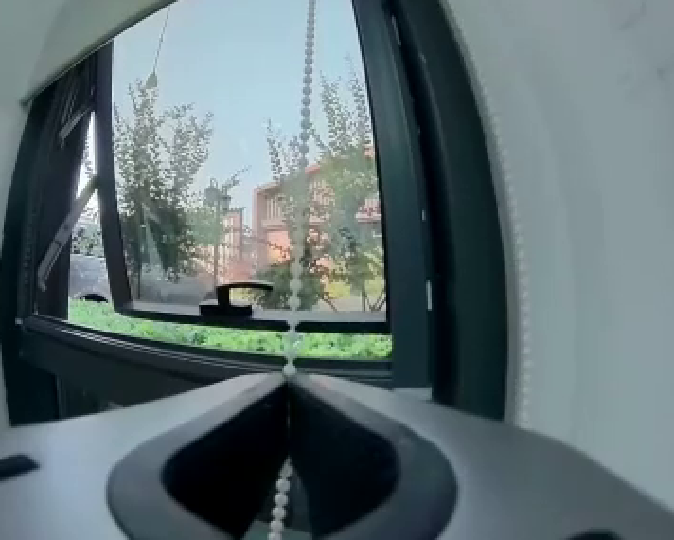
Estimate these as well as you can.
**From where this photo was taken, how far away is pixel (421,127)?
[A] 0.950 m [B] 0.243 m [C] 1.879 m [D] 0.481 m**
B

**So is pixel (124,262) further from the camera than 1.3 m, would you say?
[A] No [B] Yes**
A

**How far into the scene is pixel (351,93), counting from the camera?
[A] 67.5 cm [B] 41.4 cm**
B

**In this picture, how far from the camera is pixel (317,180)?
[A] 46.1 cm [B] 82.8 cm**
A

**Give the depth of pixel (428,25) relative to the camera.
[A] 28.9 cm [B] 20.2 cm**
B

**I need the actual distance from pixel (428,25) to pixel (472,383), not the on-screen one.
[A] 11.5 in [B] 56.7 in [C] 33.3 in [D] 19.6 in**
A

